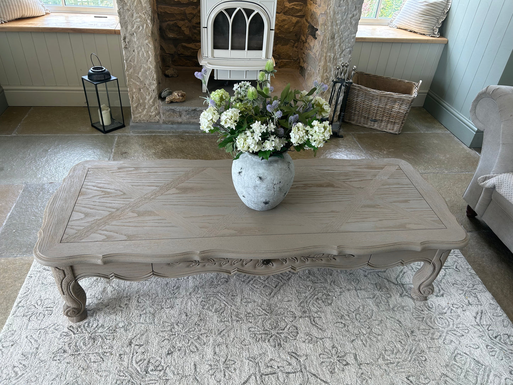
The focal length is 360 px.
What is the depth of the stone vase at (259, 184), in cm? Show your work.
Opposite edges: (231, 175), (294, 175)
True span ~ 25.8 cm
Span in pixels = 294 - 231 = 63 px
Depth = focal length * true span / span in pixels = 360 * 25.8 / 63 = 147.4 cm
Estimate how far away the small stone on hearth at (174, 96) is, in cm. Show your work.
Opposite edges: (165, 98), (185, 96)
True span ~ 16.5 cm
Span in pixels = sqrt((185 - 165)**2 + (98 - 96)**2) = 20 px
Depth = focal length * true span / span in pixels = 360 * 16.5 / 20 = 297.0 cm
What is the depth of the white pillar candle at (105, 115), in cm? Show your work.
Opposite edges: (103, 104), (105, 125)
True span ~ 17.9 cm
Span in pixels = sqrt((105 - 103)**2 + (125 - 104)**2) = 21 px
Depth = focal length * true span / span in pixels = 360 * 17.9 / 21 = 306.9 cm
